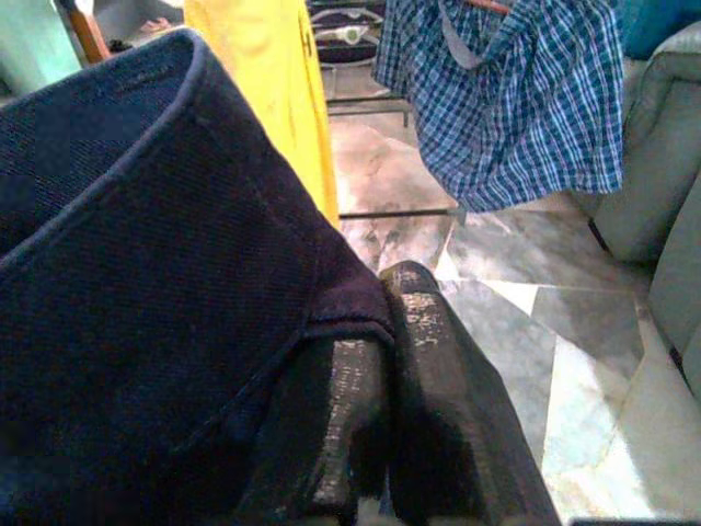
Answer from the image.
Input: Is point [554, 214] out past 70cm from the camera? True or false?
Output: True.
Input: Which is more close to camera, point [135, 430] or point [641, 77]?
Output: Point [135, 430].
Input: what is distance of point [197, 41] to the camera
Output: Around 6.5cm.
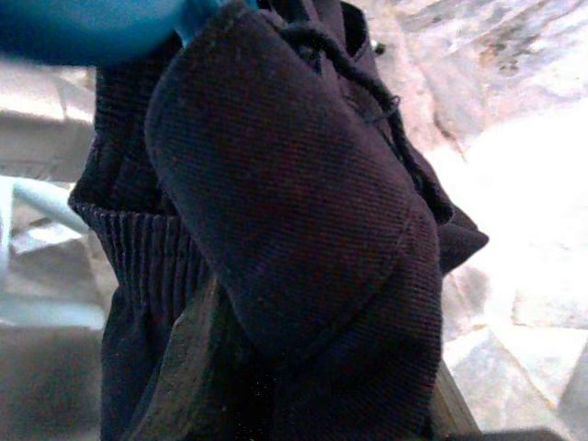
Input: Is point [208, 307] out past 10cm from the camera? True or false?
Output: False.
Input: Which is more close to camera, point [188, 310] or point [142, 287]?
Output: Point [188, 310].
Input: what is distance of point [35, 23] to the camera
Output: Around 7.9cm.
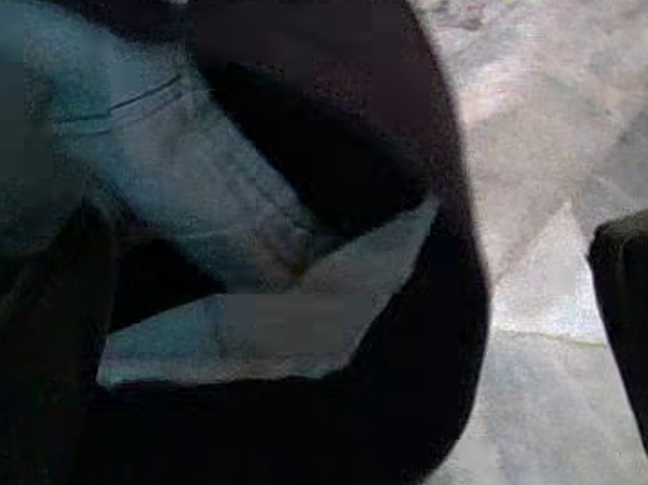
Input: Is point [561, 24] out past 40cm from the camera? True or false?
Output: True.
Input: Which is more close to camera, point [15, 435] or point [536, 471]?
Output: Point [15, 435].
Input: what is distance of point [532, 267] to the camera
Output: Around 74.5cm.
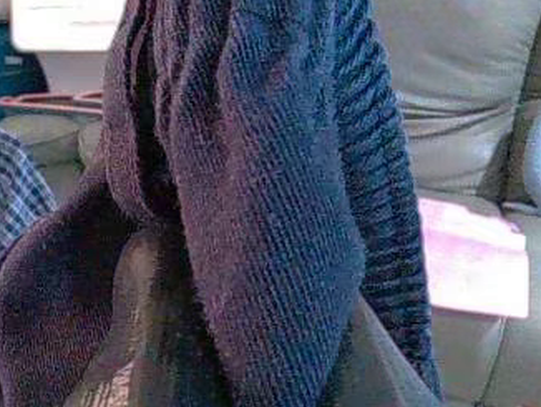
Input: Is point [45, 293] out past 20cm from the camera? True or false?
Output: False.
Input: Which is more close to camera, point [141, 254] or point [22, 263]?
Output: Point [141, 254].
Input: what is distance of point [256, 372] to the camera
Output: Around 5.7cm.
